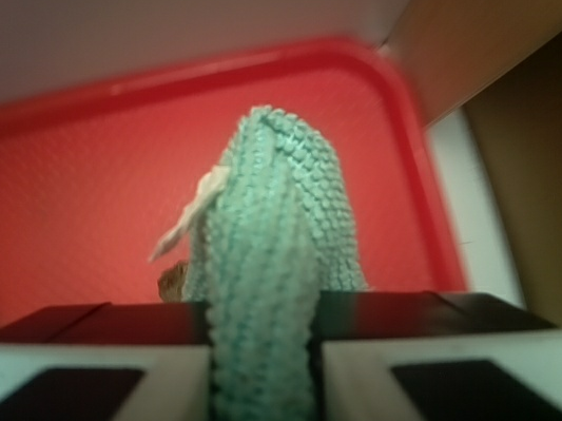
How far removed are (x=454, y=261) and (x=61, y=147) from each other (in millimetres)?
267

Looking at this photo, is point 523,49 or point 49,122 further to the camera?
point 49,122

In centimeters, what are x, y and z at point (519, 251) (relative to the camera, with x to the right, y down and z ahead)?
(16.7, 2.9, 24.7)

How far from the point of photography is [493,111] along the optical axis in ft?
0.769

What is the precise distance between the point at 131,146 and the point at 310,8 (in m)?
0.144

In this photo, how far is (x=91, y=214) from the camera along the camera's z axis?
8.43 inches

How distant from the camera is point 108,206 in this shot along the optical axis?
8.50 inches

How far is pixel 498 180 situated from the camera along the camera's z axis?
9.74 inches

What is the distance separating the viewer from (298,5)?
0.665ft

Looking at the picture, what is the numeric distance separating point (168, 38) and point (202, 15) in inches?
1.05

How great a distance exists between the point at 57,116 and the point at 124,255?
106 mm

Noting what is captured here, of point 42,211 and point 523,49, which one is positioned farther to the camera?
point 42,211

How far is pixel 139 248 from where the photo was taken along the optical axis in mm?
215

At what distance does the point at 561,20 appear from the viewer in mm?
134

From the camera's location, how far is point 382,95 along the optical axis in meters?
0.244

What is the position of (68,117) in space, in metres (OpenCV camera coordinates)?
(-0.144, -0.063, 0.219)
